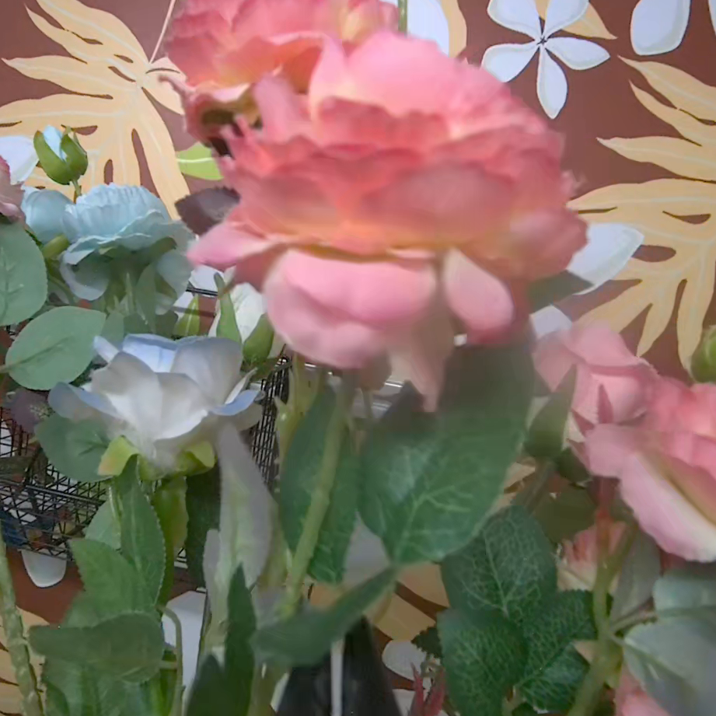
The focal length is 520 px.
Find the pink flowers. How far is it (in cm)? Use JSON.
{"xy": [389, 207], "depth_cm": 7.6}
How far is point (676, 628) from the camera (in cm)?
12.7
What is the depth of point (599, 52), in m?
0.411
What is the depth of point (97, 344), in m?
0.199
